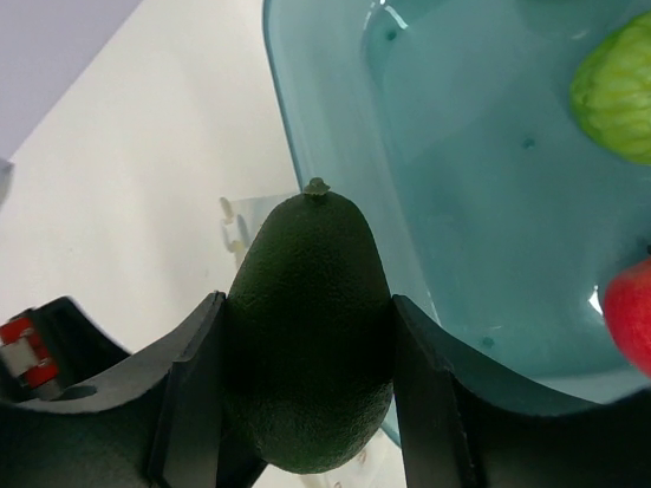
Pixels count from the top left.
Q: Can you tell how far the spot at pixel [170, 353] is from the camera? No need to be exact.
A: around 10 cm
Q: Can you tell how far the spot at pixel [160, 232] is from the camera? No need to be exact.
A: around 48 cm
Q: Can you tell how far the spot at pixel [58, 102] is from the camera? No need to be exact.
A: around 57 cm
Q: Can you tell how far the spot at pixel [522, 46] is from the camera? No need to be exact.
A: around 30 cm
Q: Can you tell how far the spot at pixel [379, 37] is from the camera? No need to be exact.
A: around 36 cm
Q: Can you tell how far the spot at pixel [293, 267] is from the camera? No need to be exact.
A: around 12 cm
